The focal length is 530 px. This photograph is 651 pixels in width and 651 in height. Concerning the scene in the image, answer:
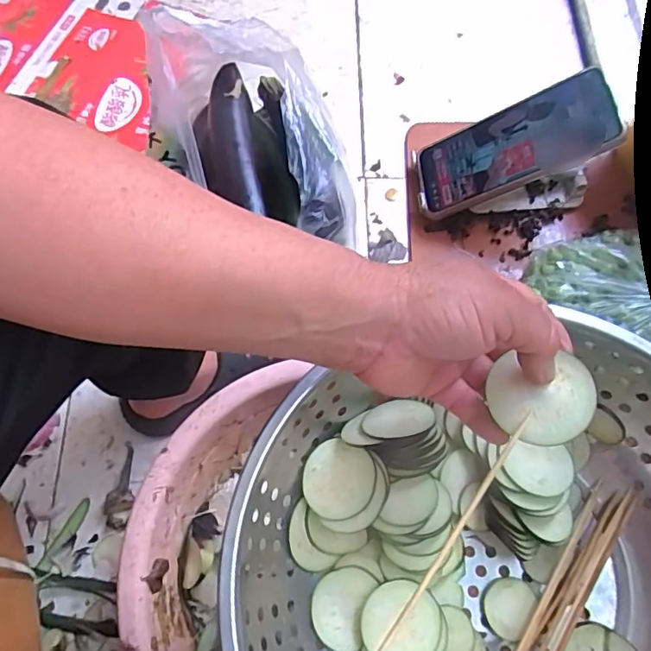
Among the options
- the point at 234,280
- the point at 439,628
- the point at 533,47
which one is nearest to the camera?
the point at 234,280

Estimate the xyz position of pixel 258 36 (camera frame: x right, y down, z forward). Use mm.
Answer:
(-71, -309, 570)

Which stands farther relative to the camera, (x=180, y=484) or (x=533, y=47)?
(x=533, y=47)

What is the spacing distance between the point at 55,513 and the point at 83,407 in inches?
5.13

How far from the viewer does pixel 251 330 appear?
0.822ft

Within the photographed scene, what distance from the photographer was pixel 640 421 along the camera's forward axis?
37.5cm

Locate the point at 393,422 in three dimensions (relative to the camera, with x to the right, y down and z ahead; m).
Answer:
(0.047, 0.068, 0.372)

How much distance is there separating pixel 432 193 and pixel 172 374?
29.1 centimetres

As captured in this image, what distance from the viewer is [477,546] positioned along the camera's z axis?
1.298 feet

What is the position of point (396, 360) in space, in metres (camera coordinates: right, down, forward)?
(0.035, 0.017, 0.263)

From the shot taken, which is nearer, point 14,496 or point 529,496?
point 529,496

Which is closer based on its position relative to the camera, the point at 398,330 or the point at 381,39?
the point at 398,330

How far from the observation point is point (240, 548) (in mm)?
314

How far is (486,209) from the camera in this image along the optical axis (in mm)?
495

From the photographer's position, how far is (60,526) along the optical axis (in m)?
0.640

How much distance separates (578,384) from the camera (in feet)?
0.913

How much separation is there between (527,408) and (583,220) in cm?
28.9

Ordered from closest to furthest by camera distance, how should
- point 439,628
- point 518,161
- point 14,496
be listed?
point 439,628 → point 518,161 → point 14,496

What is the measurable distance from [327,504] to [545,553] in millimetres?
161

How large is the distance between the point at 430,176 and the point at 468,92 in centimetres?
49.9

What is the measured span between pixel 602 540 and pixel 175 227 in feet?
1.154

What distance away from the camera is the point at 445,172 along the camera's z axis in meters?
0.483

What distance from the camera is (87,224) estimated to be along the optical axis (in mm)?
212
